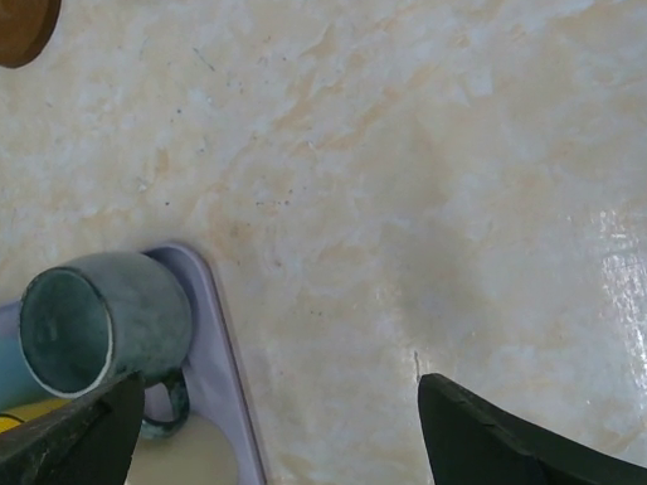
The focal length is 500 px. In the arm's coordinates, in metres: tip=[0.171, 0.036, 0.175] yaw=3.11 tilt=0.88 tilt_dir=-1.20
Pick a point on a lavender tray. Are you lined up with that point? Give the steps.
Lavender tray: pixel (210, 370)
Spot straight below the gripper: (399, 316)
Error right in the image ≈ -0.136 m
Error up in the image ≈ -0.047 m
Image right, in the arm's axes = (cos(yaw), sin(yaw)) = (cos(3.11), sin(3.11)) = (-1.000, 0.032)
Image up, in the arm's axes = (-sin(yaw), cos(yaw)) = (-0.032, -1.000)
Move = error right × image right + error up × image up = -0.136 × (-1.000, 0.032) + (-0.047) × (-0.032, -1.000) = (0.138, 0.043) m
Target = tip + move = (0.171, 0.036) + (0.138, 0.043) = (0.309, 0.079) m
Length of the move = √(0.138² + 0.043²) = 0.145 m
Lined up (within 0.02 m)? 0.145 ≥ 0.02, so no
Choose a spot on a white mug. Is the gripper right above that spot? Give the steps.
White mug: pixel (183, 475)
Spot straight below the gripper: (399, 316)
Error right in the image ≈ -0.120 m
Error up in the image ≈ -0.101 m
Image right, in the arm's axes = (cos(yaw), sin(yaw)) = (cos(3.11), sin(3.11)) = (-1.000, 0.032)
Image up, in the arm's axes = (-sin(yaw), cos(yaw)) = (-0.032, -1.000)
Move = error right × image right + error up × image up = -0.120 × (-1.000, 0.032) + (-0.101) × (-0.032, -1.000) = (0.123, 0.097) m
Target = tip + move = (0.171, 0.036) + (0.123, 0.097) = (0.294, 0.133) m
Length of the move = √(0.123² + 0.097²) = 0.157 m
Lined up (within 0.02 m)? 0.157 ≥ 0.02, so no
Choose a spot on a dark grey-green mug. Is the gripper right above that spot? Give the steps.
Dark grey-green mug: pixel (84, 336)
Spot straight below the gripper: (399, 316)
Error right in the image ≈ -0.208 m
Error up in the image ≈ -0.022 m
Image right, in the arm's axes = (cos(yaw), sin(yaw)) = (cos(3.11), sin(3.11)) = (-1.000, 0.032)
Image up, in the arm's axes = (-sin(yaw), cos(yaw)) = (-0.032, -1.000)
Move = error right × image right + error up × image up = -0.208 × (-1.000, 0.032) + (-0.022) × (-0.032, -1.000) = (0.209, 0.015) m
Target = tip + move = (0.171, 0.036) + (0.209, 0.015) = (0.380, 0.051) m
Length of the move = √(0.209² + 0.015²) = 0.210 m
Lined up (within 0.02 m)? 0.210 ≥ 0.02, so no
